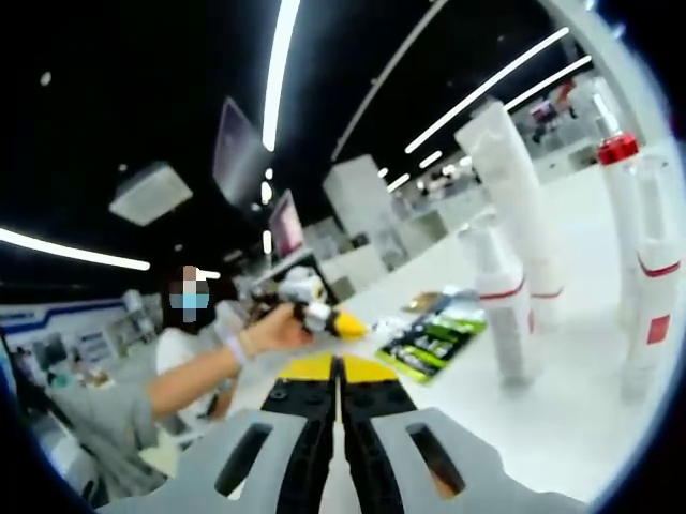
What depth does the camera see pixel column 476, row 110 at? 3.492 meters
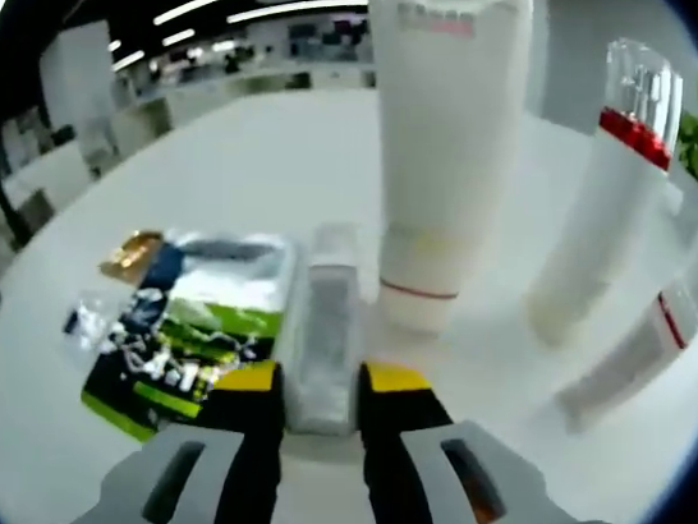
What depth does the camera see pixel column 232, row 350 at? 0.131 meters
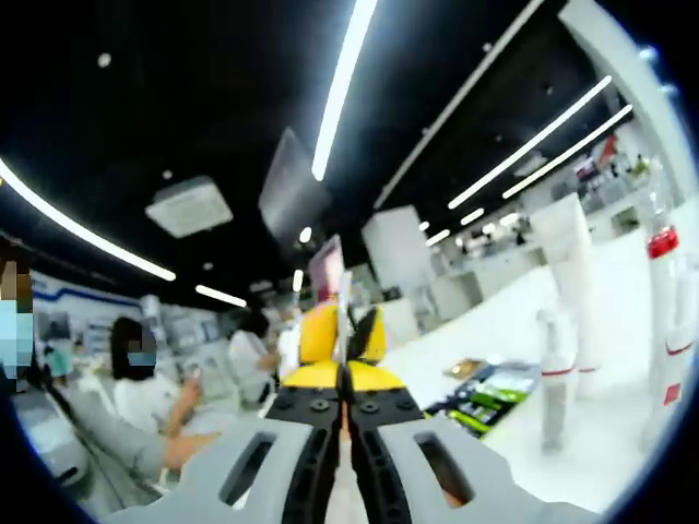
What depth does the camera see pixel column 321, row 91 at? 1.849 meters
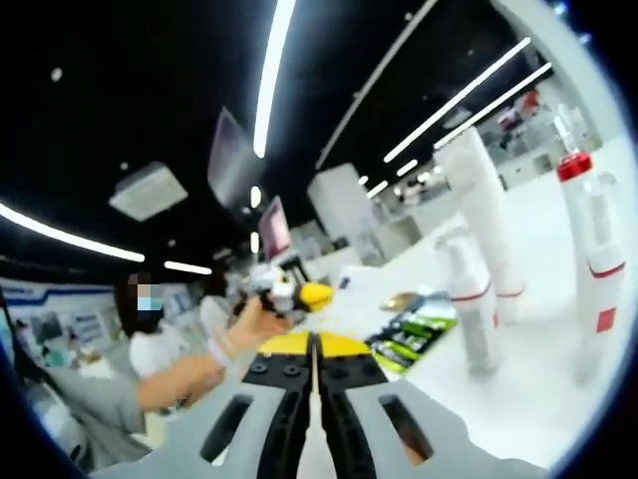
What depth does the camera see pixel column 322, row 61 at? 1.914 meters
